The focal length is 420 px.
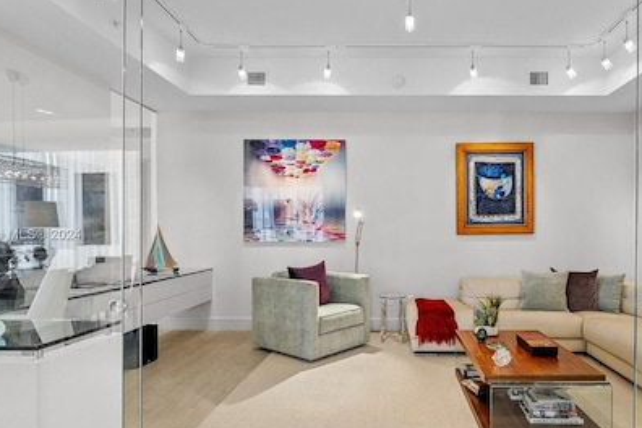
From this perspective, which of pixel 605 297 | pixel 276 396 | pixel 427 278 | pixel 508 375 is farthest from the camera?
pixel 427 278

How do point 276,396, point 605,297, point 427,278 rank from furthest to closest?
1. point 427,278
2. point 605,297
3. point 276,396

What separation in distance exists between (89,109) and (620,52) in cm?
441

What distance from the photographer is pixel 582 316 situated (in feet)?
11.9

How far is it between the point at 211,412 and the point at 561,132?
4.46 metres

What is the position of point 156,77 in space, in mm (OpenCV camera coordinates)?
(-1409, -1210, 4175)

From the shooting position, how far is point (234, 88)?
4616 millimetres

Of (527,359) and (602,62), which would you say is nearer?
(527,359)

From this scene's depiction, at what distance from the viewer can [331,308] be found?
409 cm

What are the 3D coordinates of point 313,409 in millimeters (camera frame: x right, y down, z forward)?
(-26, 1292, 2766)

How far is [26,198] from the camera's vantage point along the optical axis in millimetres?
2785

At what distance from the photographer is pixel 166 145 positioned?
5.30 meters

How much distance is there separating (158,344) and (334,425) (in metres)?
2.41

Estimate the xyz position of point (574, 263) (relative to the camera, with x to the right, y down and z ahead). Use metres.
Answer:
(2.92, 0.57, 4.40)

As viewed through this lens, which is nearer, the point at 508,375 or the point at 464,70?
the point at 508,375

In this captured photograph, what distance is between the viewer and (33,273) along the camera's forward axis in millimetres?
2486

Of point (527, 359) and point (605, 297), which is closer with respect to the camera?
point (527, 359)

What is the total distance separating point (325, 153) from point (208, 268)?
6.19 feet

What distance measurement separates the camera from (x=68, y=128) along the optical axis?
10.4ft

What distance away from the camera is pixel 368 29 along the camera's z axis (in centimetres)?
374

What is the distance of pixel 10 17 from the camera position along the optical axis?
2.94m

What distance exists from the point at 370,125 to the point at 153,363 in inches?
127

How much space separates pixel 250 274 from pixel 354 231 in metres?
1.31
